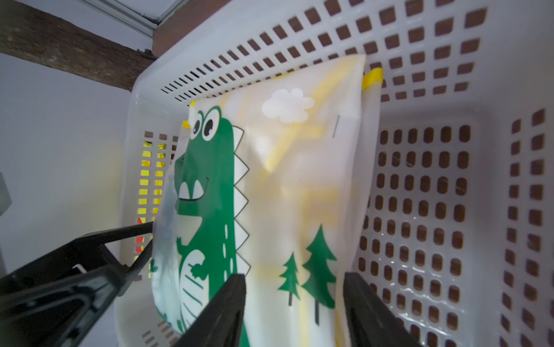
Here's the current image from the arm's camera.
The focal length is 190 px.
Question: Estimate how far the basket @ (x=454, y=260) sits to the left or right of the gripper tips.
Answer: The side offset from the fingertips to the basket @ (x=454, y=260) works out to 4.1 in to the right.

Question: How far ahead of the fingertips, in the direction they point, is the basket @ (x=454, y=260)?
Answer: The fingertips would draw even with the basket @ (x=454, y=260) after a forward move of 1.0 in.

